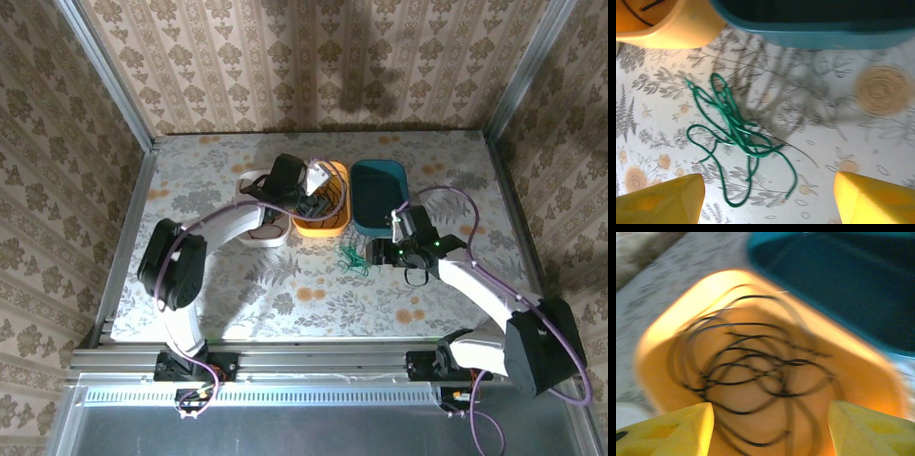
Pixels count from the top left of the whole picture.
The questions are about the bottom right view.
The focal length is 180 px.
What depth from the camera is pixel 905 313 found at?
0.224m

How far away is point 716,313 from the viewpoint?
24.1cm

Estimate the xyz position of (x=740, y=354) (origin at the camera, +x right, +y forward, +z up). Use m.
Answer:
(-0.035, 0.237, -0.013)

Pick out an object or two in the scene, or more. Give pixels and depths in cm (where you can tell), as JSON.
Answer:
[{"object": "orange bin", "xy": [660, 332], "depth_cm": 20.8}, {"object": "black cables", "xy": [756, 372]}]

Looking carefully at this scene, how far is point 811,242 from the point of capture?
28.5cm

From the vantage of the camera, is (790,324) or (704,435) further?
(790,324)

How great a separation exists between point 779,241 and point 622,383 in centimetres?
30.0

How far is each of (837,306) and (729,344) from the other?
0.153 metres

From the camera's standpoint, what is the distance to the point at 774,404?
0.209 m

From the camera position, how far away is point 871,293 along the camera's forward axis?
0.790 feet

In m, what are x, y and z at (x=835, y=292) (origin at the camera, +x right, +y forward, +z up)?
(0.094, 0.250, 0.072)

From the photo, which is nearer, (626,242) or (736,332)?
(736,332)

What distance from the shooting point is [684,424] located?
6.9 centimetres

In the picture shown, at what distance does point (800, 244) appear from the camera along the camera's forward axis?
0.940 feet

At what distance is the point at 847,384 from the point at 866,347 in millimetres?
65

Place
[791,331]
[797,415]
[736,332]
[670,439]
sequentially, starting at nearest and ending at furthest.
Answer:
[670,439], [797,415], [791,331], [736,332]

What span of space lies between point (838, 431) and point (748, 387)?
0.492 feet

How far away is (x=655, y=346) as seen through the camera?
0.208m
